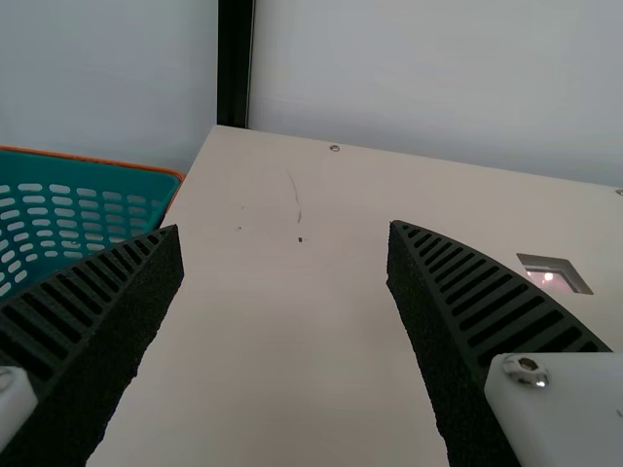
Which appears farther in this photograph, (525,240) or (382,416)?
(525,240)

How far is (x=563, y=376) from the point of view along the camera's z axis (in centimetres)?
6.6

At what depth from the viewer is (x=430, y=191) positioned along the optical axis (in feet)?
1.553

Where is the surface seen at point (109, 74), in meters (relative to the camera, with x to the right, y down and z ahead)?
(-0.286, -0.217, 0.533)

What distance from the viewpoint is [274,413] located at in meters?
0.231

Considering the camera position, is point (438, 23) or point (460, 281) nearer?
point (460, 281)

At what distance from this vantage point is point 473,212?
0.450m

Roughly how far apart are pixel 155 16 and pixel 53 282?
1.661 feet

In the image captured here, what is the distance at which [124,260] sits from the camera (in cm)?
10.8

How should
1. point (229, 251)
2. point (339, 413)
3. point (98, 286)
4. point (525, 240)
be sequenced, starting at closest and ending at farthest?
point (98, 286), point (339, 413), point (229, 251), point (525, 240)

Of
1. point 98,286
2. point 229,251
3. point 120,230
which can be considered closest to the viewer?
point 98,286

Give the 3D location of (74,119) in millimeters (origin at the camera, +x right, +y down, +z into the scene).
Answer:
(-362, -165, 574)

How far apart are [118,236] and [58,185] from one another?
101 mm

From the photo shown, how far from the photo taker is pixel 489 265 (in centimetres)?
10.0

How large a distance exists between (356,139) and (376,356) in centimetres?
38.0

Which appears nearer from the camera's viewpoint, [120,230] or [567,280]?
[567,280]

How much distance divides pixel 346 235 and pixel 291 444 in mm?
202

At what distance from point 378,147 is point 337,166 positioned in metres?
0.134

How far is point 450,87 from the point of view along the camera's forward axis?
0.530 meters

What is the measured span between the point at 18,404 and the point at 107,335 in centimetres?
2.5

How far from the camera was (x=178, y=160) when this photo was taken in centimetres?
61.4

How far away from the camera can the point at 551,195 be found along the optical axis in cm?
52.0

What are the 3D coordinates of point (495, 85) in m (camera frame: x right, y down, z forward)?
(0.258, -0.199, 0.528)
